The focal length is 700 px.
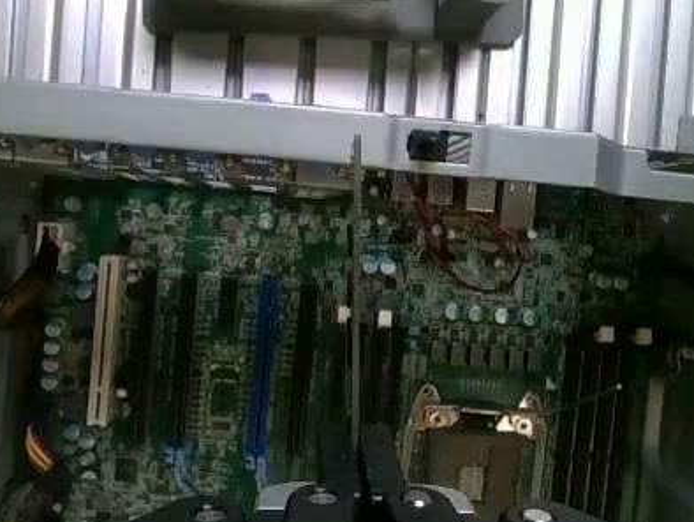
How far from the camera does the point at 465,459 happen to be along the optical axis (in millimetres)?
376

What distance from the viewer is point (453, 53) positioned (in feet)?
1.270

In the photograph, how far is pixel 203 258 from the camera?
357 millimetres

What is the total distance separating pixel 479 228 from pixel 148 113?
21.0 cm

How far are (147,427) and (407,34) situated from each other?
0.831ft

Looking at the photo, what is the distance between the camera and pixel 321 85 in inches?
14.93

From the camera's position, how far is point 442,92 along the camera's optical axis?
38.7 centimetres

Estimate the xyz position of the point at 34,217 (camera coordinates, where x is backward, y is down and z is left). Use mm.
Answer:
(-343, -22, 160)

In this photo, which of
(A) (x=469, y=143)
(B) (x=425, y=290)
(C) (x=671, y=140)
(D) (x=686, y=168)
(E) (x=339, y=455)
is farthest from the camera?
(C) (x=671, y=140)

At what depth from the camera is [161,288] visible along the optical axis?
0.355m

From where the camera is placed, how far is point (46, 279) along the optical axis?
0.290 m

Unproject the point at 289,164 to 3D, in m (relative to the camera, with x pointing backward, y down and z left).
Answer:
(-0.250, -0.035, 0.021)

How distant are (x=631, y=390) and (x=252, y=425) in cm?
20.1

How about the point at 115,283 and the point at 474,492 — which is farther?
the point at 474,492

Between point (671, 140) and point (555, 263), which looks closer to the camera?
point (555, 263)

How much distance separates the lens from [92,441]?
0.351 meters

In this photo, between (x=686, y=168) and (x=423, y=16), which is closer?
(x=686, y=168)

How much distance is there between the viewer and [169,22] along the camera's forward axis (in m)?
0.363

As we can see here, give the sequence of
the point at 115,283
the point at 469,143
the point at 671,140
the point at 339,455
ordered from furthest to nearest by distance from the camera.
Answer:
the point at 671,140
the point at 115,283
the point at 469,143
the point at 339,455

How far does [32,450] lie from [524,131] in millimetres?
264

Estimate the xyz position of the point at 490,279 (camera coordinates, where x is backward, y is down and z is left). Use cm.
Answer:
(-37.2, 1.0, -7.5)

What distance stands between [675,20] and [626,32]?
29mm

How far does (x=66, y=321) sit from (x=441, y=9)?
254mm
